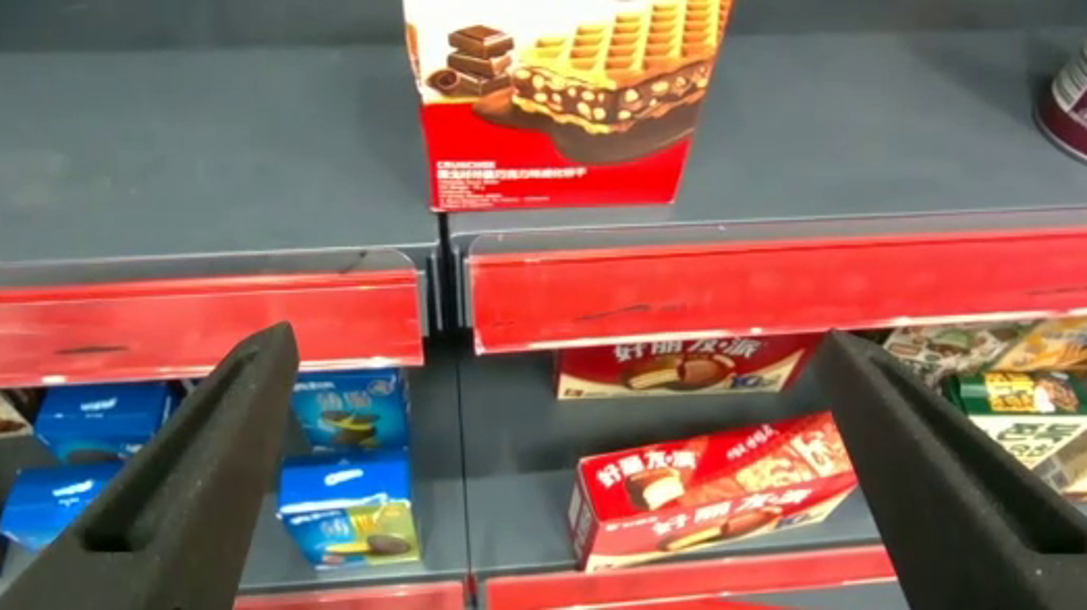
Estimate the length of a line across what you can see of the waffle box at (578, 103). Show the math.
Physical size ≈ 9.3 cm
Opposite edges: (422, 103), (700, 103)
Size in pixels = 700 − 422 = 278 px
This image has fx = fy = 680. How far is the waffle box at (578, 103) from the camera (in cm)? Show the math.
Distance from the camera = focal length × physical size / size in pixels = 680 × 9.3 / 278 = 22.7 cm
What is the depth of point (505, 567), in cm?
58.4
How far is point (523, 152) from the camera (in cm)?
23.8
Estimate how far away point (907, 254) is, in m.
0.260
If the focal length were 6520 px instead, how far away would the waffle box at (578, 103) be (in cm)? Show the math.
Distance from the camera = focal length × physical size / size in pixels = 6520 × 9.3 / 278 = 218.1 cm
